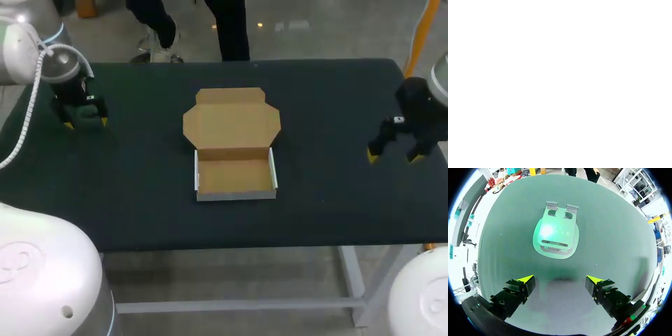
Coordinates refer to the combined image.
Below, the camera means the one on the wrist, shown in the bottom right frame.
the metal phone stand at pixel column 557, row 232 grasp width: 8.3 cm.
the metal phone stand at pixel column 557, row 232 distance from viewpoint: 11.4 cm.
